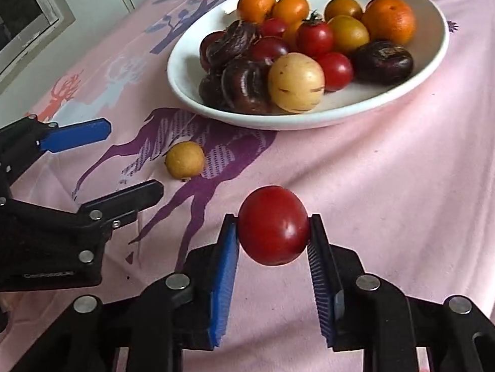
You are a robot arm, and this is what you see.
Input: Which is nearest the camera out of the white bowl at (186, 46) and the fruit at (272, 219)?
Output: the fruit
Input: Looking at the picture, what's the actual width of the fruit at (272, 219)?
Output: 2.7 cm
Input: Need depth of the orange tomato at (256, 3) from the camera.
Output: 29.9 cm
